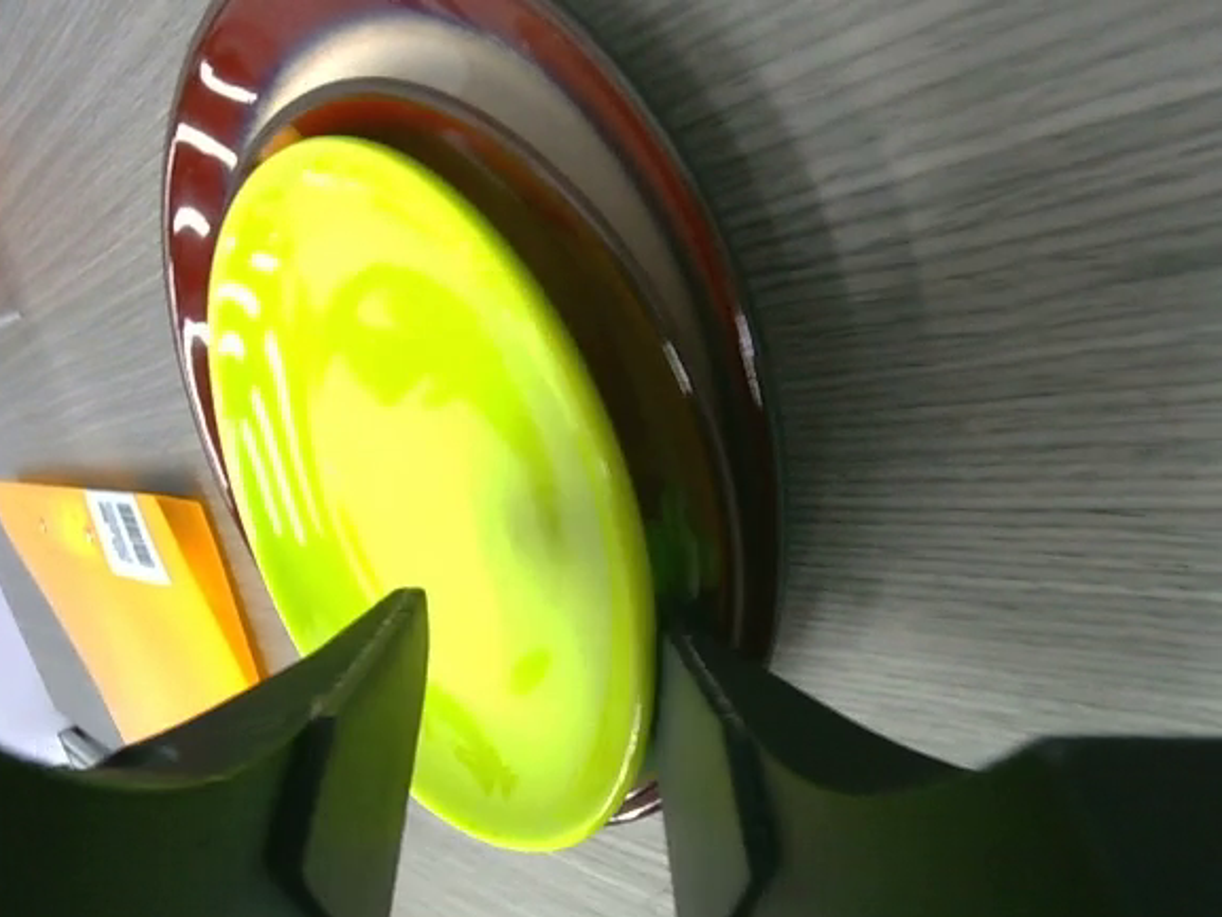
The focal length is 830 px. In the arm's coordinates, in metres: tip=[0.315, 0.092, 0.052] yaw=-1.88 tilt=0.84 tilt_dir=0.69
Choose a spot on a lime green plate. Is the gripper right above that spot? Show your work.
Lime green plate: pixel (420, 439)
Spot straight below the gripper: (546, 599)
Offset right in the image: about -0.040 m
Offset up in the image: about 0.019 m
Image right, in the arm's axes = (cos(yaw), sin(yaw)) = (cos(-1.88), sin(-1.88)) = (-0.304, -0.953)
Image up, in the arm's axes = (-sin(yaw), cos(yaw)) = (0.953, -0.304)
Move = offset right * image right + offset up * image up = -0.040 * (-0.304, -0.953) + 0.019 * (0.953, -0.304) = (0.030, 0.032) m
New position = tip + move = (0.315, 0.092) + (0.030, 0.032) = (0.345, 0.124) m
Distance to move = sqrt(0.030^2 + 0.032^2) = 0.044 m
Lined up (within 0.02 m)? 0.044 >= 0.02, so no
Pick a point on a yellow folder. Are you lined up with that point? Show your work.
Yellow folder: pixel (128, 566)
Spot straight below the gripper: (546, 599)
Offset right in the image: about -0.277 m
Offset up in the image: about -0.113 m (as if seen from straight overhead; perspective puts the point's pixel above the landing spot)
Image right, in the arm's axes = (cos(yaw), sin(yaw)) = (cos(-1.88), sin(-1.88)) = (-0.304, -0.953)
Image up, in the arm's axes = (-sin(yaw), cos(yaw)) = (0.953, -0.304)
Move = offset right * image right + offset up * image up = -0.277 * (-0.304, -0.953) + (-0.113) * (0.953, -0.304) = (-0.023, 0.298) m
New position = tip + move = (0.315, 0.092) + (-0.023, 0.298) = (0.292, 0.390) m
Distance to move = sqrt((-0.023)^2 + 0.298^2) = 0.299 m
Lined up (within 0.02 m)? 0.299 >= 0.02, so no
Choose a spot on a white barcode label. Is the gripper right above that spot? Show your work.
White barcode label: pixel (117, 519)
Spot straight below the gripper: (546, 599)
Offset right in the image: about -0.273 m
Offset up in the image: about -0.087 m (as if seen from straight overhead; perspective puts the point's pixel above the landing spot)
Image right, in the arm's axes = (cos(yaw), sin(yaw)) = (cos(-1.88), sin(-1.88)) = (-0.304, -0.953)
Image up, in the arm's axes = (-sin(yaw), cos(yaw)) = (0.953, -0.304)
Move = offset right * image right + offset up * image up = -0.273 * (-0.304, -0.953) + (-0.087) * (0.953, -0.304) = (0.000, 0.287) m
New position = tip + move = (0.315, 0.092) + (0.000, 0.287) = (0.315, 0.379) m
Distance to move = sqrt(0.000^2 + 0.287^2) = 0.287 m
Lined up (within 0.02 m)? 0.287 >= 0.02, so no
